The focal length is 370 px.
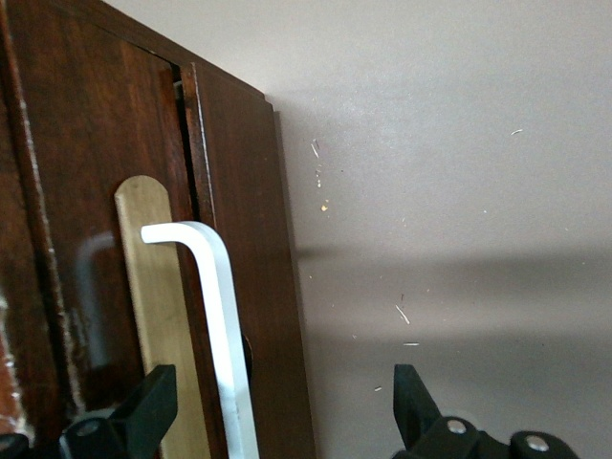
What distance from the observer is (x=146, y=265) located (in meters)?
0.150

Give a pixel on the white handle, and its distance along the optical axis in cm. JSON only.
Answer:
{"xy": [225, 325], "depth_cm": 14.7}

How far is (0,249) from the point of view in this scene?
10.5 cm

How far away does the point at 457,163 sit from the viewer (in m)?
0.252

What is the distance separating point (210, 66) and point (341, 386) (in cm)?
25.2

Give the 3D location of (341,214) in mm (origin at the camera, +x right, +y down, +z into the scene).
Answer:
(25, -14, 282)

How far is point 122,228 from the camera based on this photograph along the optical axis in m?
0.143

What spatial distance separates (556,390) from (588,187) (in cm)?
13.8

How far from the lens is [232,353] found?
0.491 feet

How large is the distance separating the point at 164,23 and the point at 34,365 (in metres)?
0.294

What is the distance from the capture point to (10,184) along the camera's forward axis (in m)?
0.108

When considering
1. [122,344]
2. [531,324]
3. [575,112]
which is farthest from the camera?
[531,324]

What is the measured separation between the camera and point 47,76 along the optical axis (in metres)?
0.119

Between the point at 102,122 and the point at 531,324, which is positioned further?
the point at 531,324

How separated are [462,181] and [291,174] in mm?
125

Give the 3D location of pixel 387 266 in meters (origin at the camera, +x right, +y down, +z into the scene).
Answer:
(0.059, 0.024, 0.276)

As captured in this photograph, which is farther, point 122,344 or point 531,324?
point 531,324

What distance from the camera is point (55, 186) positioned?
11.9cm
